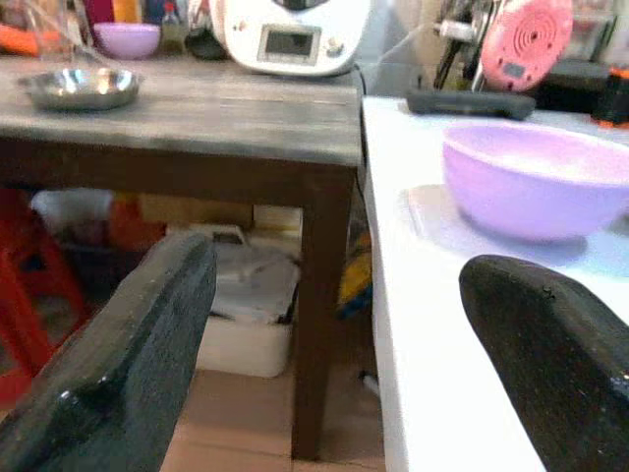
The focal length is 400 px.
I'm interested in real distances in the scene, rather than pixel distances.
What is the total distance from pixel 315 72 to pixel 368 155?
370 millimetres

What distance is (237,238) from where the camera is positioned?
3.485ft

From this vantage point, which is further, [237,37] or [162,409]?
[237,37]

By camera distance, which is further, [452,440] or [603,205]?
[603,205]

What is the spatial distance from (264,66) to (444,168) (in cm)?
58.2

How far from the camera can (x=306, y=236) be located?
54.8 centimetres

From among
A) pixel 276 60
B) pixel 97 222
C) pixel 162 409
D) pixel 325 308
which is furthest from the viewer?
pixel 97 222

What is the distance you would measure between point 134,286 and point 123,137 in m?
0.459

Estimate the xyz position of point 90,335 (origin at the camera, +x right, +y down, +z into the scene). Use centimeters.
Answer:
(-3.5, 1.5, 6.1)

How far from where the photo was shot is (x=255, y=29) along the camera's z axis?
30.93 inches

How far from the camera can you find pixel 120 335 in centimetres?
6.1

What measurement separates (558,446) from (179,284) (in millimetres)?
74

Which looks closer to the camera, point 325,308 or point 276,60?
point 325,308

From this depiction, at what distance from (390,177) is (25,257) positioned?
2.652 feet

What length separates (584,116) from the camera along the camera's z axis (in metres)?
0.728

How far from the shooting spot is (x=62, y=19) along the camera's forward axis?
828 millimetres

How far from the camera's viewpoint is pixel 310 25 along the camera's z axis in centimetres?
78.1

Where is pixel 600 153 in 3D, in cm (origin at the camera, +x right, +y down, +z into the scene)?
(22.5, -6.5, 31.4)

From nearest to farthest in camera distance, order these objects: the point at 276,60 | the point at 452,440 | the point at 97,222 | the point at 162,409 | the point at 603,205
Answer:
the point at 162,409, the point at 452,440, the point at 603,205, the point at 276,60, the point at 97,222

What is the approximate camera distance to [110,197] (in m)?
1.188

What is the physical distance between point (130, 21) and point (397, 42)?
0.670 metres

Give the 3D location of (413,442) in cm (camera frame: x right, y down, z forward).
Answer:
(3.9, 8.3, 16.1)

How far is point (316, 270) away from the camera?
1.923ft
